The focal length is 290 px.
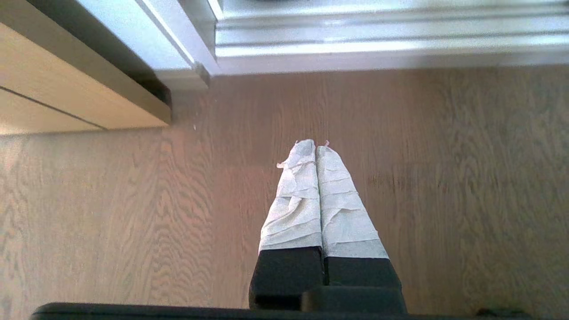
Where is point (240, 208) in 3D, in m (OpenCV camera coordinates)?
(-0.099, 0.098, 0.646)

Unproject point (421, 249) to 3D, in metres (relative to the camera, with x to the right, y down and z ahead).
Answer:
(0.289, 0.180, 0.608)

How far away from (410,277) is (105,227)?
0.686 meters

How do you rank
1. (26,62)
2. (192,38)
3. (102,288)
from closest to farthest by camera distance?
(26,62), (192,38), (102,288)

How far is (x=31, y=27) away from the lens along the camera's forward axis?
0.325m

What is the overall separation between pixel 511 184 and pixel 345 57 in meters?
0.455

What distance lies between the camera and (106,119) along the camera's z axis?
0.593 m

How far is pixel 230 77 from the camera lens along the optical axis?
0.697 metres

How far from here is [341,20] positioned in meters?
0.628

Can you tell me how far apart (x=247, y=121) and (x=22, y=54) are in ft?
1.323

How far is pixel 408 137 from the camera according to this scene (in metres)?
0.650

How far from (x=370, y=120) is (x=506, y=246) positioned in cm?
38.9

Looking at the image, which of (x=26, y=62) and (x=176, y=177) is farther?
(x=176, y=177)

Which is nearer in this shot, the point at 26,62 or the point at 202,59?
the point at 26,62

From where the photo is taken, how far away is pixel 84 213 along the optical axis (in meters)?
0.666

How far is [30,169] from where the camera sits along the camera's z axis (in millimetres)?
690

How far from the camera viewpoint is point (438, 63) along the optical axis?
658mm

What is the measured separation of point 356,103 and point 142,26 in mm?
456

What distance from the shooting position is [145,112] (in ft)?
1.872

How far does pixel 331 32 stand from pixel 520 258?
62.1cm

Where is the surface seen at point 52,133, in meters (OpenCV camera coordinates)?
(-0.570, -0.076, 0.699)

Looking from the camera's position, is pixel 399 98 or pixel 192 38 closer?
pixel 192 38

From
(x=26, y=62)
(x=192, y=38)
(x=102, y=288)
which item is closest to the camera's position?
(x=26, y=62)
